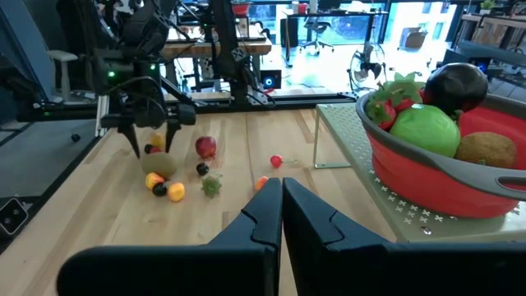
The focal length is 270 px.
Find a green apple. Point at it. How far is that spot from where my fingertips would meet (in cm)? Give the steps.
Where the fingertips would meet: pixel (288, 193), depth: about 10.9 cm
Green apple: pixel (423, 130), depth: about 25.5 cm
Forward = object depth - fingertip depth = 25.5 - 10.9 = 14.6 cm
Right of the fingertips: about 14.4 cm
Down from the fingertips: about -3.5 cm
Straight-line distance = sqrt(forward^2 + right^2 + down^2) = sqrt(14.6^2 + 14.4^2 + (-3.5)^2) = 20.8 cm
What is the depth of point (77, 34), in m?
0.68
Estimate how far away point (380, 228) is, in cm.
42.2
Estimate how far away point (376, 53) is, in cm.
337.2
